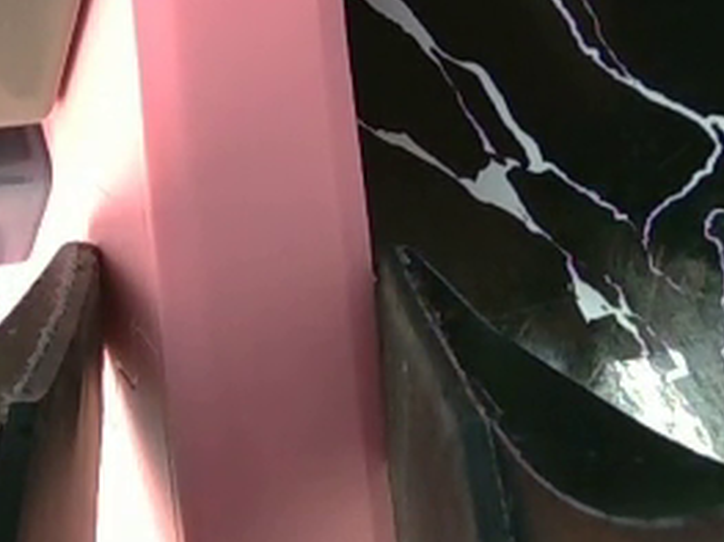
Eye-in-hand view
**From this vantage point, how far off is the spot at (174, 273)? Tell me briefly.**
The spot at (174, 273) is at a depth of 12.4 centimetres.

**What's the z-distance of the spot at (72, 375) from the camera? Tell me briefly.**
The spot at (72, 375) has a depth from the camera of 10.7 centimetres.

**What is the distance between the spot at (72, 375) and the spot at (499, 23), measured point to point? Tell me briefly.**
As the crow flies, the spot at (72, 375) to the spot at (499, 23) is 7.5 centimetres.

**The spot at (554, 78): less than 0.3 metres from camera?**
Yep.

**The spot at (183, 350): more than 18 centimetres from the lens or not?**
Nope.

